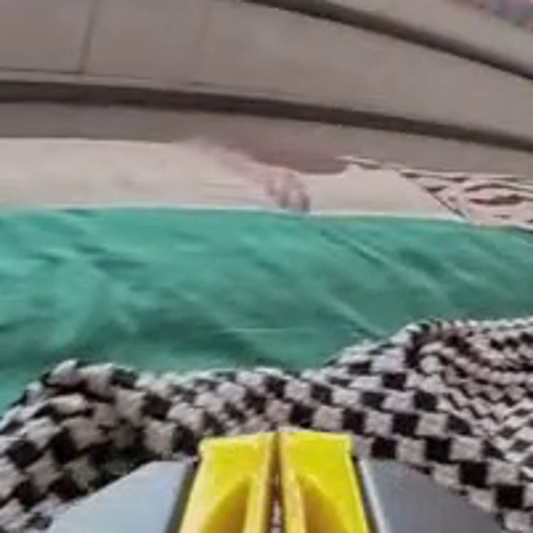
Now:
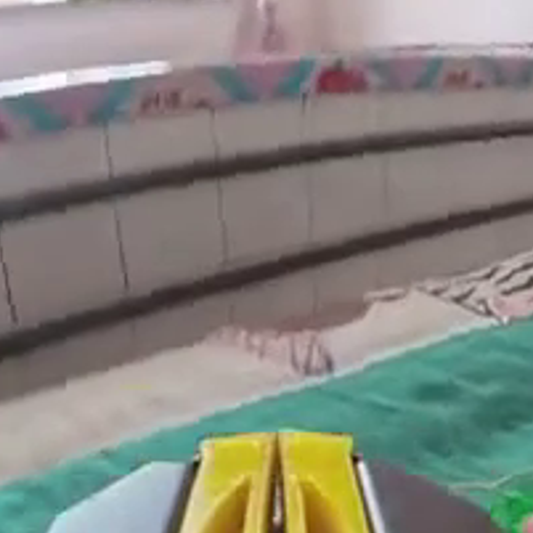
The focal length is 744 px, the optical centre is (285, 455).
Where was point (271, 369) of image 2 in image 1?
[247, 188]
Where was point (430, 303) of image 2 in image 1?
[404, 184]
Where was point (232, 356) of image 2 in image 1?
[204, 164]
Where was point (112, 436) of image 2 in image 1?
[78, 199]
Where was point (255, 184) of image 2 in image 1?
[243, 16]
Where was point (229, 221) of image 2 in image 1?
[204, 43]
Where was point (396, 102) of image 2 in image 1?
out of view
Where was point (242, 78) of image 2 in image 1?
out of view
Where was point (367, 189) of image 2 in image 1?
[344, 63]
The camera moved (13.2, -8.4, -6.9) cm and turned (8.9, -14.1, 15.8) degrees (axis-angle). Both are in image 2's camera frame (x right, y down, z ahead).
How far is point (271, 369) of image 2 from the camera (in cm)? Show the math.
In image 1: (247, 188)
Lens distortion: too large to triangulate
Depth ≈ 103.7 cm
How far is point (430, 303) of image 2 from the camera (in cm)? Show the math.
In image 1: (404, 184)
Lens distortion: too large to triangulate
Depth ≈ 121.8 cm
